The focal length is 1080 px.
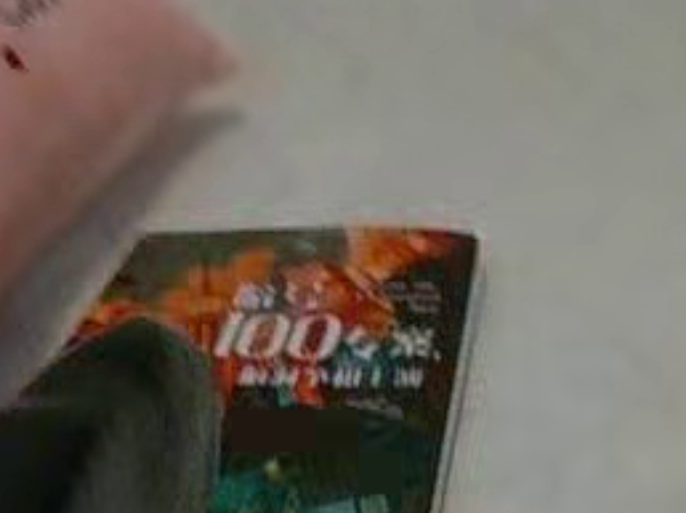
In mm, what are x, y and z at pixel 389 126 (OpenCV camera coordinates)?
(26, -69, 581)

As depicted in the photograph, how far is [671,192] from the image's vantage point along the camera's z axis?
0.502 metres

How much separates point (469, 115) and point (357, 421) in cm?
25.9

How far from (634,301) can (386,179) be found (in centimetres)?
14.9

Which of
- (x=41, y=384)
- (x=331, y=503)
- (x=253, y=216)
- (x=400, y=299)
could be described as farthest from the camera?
(x=253, y=216)

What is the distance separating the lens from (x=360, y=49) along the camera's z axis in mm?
674

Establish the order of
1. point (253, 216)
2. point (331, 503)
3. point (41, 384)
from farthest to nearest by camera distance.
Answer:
point (253, 216), point (331, 503), point (41, 384)

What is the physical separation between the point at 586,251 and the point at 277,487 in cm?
18.8

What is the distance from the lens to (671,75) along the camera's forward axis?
2.007 ft

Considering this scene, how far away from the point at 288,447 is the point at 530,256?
6.10 inches

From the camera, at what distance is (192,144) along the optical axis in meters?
0.575

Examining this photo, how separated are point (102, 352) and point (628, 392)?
0.323 metres

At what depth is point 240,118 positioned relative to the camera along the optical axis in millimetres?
597

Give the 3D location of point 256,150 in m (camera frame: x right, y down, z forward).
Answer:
(-0.043, -0.054, 0.566)

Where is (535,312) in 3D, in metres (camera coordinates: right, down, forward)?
(0.078, 0.023, 0.432)

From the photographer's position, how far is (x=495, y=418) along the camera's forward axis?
38.2 cm

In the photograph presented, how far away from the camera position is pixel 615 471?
1.168 ft

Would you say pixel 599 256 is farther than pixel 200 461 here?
Yes

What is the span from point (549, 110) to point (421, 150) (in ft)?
0.270

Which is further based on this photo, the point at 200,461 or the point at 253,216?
the point at 253,216

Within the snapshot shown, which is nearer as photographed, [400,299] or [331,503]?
[331,503]

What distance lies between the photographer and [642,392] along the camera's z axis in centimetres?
38.7

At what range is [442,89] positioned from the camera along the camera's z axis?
0.616m
